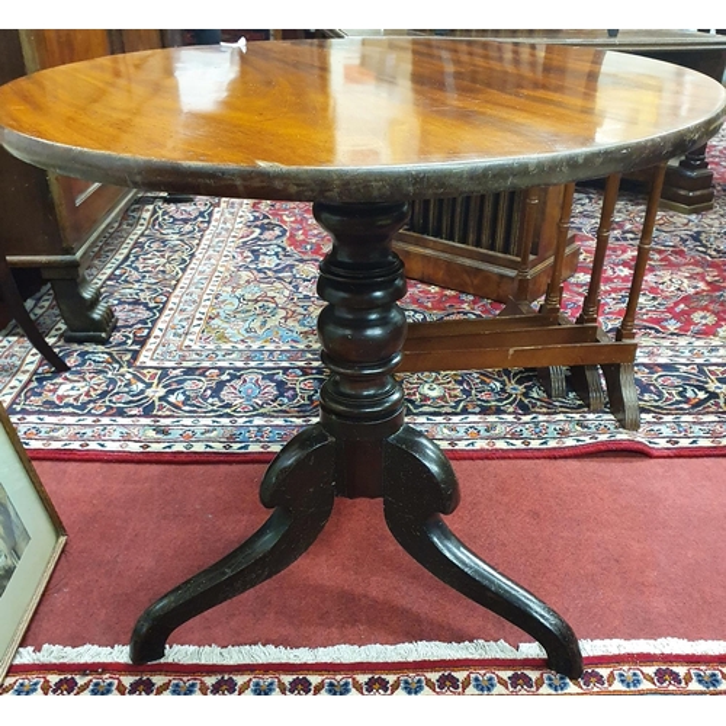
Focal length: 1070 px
In terms of distance to the camera, which is greater: the table leg foot at (x=450, y=555) or the spot at (x=456, y=440)?
spot at (x=456, y=440)
Who's closer to the camera, the spot at (x=295, y=475) or the spot at (x=413, y=381)?
spot at (x=295, y=475)
Could you estimate how far the spot at (x=327, y=475) is from the camera? Give it in centimeters. Just the number.
146
dist the table leg foot at (x=450, y=555) to the spot at (x=456, y=440)? Give it in centimeters. Just the number.
40
Could you work out the distance between the spot at (x=413, y=381) and the spot at (x=295, y=475)? Give it in centimeters. Just the number.
59
